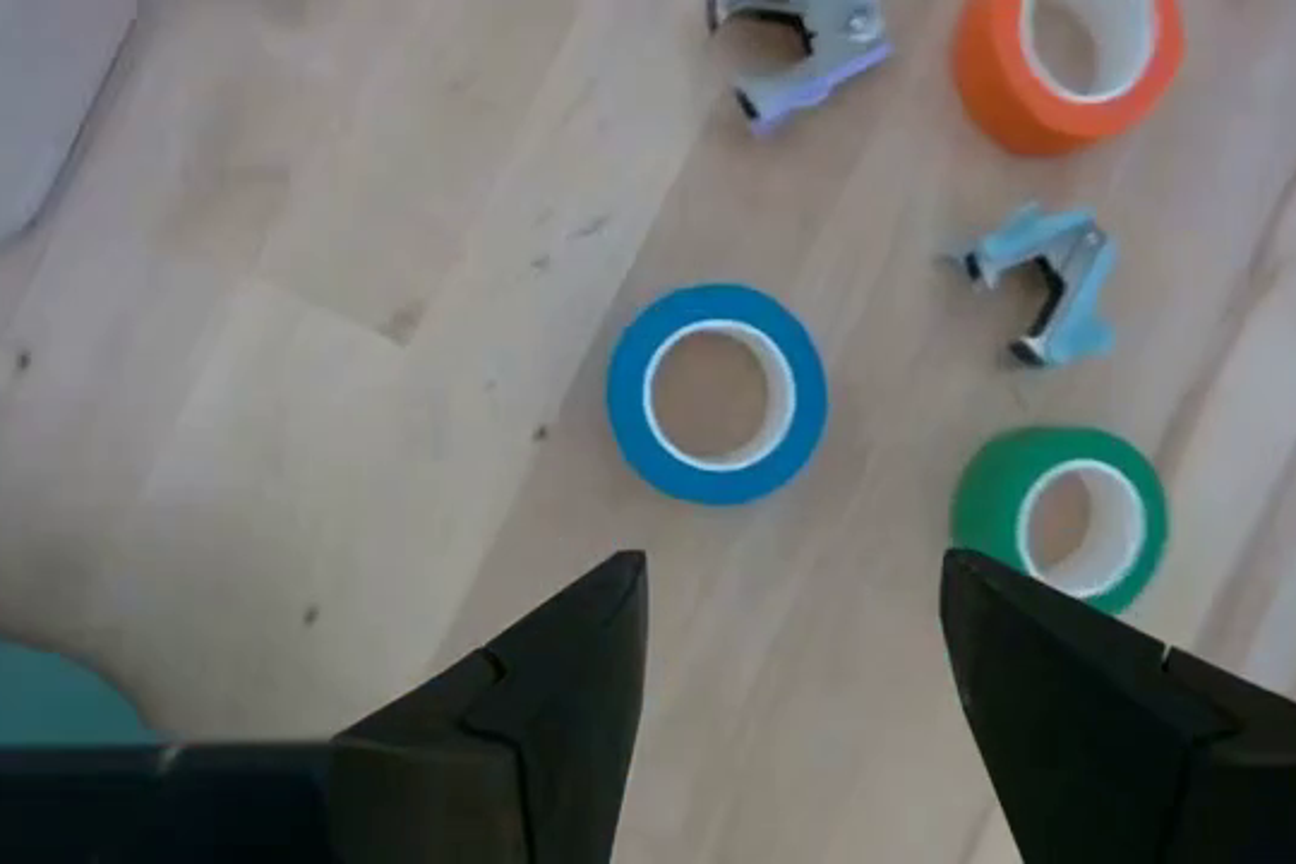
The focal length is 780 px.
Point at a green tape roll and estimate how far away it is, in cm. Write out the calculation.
Location: (1030, 457)
Endpoints: (970, 461), (1163, 547)
Apparent size = √((1163 − 970)² + (547 − 461)²) = 211 px
True size ≈ 6.4 cm
Distance = focal length × true size / apparent size = 780 × 6.4 / 211 = 23.7 cm
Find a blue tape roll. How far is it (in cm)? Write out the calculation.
Location: (726, 310)
Endpoints: (717, 284), (717, 505)
Apparent size = 505 − 284 = 221 px
True size ≈ 6.1 cm
Distance = focal length × true size / apparent size = 780 × 6.1 / 221 = 21.5 cm
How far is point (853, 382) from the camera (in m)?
0.248
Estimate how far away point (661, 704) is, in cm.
24.3
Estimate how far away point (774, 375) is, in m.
0.225
